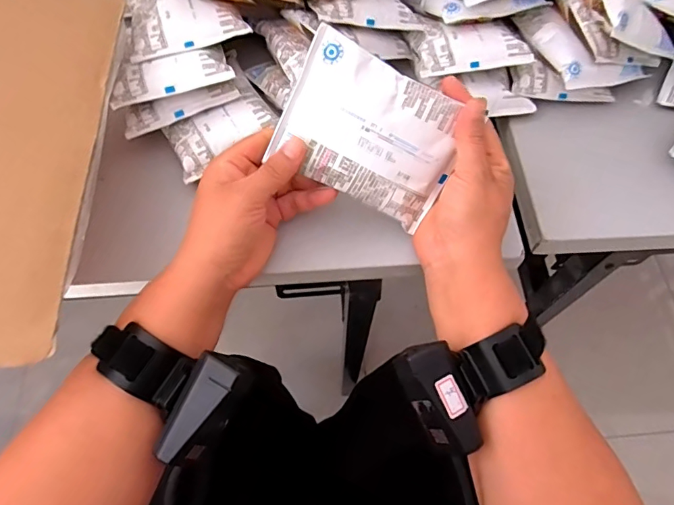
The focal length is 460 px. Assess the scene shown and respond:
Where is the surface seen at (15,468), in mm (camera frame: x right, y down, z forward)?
(-185, 125, 265)

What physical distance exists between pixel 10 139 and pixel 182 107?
132mm

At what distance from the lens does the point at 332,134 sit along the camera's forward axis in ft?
1.051

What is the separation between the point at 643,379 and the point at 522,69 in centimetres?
165.1

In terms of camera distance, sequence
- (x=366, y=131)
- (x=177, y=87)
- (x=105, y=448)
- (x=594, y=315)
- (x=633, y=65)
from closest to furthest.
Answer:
(x=105, y=448)
(x=366, y=131)
(x=177, y=87)
(x=633, y=65)
(x=594, y=315)

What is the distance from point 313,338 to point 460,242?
0.800 metres

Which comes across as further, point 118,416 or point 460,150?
point 460,150

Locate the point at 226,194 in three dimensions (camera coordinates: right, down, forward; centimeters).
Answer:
(-7.4, -3.9, 30.9)

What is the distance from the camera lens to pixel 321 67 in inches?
12.26

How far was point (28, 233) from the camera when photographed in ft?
0.885

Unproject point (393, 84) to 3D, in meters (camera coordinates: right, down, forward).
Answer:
(0.038, -0.115, 0.314)

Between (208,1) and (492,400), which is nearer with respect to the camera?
(492,400)

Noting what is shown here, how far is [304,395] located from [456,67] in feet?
2.744

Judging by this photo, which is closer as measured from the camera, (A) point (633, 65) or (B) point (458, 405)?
(B) point (458, 405)

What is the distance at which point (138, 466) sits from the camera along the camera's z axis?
0.276m

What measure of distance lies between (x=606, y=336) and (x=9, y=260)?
1993mm

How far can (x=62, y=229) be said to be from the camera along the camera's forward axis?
0.902ft

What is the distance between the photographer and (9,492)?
0.258 metres

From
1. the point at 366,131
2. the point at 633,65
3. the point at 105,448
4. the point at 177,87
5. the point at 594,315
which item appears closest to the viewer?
the point at 105,448

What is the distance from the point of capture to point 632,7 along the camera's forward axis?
385mm

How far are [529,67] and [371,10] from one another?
0.502 feet

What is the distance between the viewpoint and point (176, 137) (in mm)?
392

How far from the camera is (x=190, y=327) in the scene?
30.0cm
